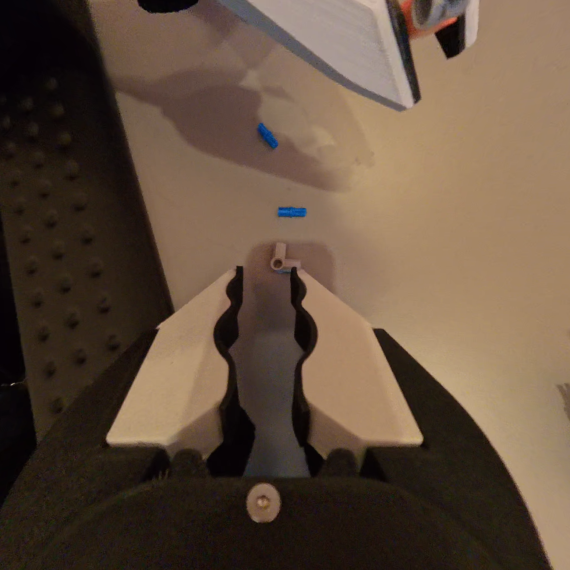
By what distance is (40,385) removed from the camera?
0.526ft

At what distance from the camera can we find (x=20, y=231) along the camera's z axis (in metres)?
0.181

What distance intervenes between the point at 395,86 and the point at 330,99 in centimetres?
11.7

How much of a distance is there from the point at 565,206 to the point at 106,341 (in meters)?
0.238

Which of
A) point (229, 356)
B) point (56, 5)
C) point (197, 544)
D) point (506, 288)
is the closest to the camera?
point (197, 544)

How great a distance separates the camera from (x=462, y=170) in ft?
0.522

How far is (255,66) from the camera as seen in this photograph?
0.193 m

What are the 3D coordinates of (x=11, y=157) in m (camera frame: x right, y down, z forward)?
(-0.184, -0.085, 0.193)

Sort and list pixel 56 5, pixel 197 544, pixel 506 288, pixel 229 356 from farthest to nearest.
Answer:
pixel 56 5 → pixel 506 288 → pixel 229 356 → pixel 197 544

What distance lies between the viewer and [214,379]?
74mm

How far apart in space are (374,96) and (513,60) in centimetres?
13.9

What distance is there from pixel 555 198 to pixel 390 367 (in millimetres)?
134

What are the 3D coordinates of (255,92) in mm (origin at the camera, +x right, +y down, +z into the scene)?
(-19, -119, 190)

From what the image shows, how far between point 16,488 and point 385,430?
0.073m

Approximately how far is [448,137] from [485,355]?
0.111 metres

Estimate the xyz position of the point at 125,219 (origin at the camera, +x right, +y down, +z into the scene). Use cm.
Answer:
(-9.7, -3.8, 17.5)

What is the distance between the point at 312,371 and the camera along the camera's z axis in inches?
3.08

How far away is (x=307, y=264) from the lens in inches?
6.52

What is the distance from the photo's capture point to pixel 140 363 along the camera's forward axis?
0.077 metres

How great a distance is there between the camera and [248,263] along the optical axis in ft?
0.564

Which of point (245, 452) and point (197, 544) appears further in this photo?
point (245, 452)

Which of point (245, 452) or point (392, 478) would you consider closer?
point (392, 478)
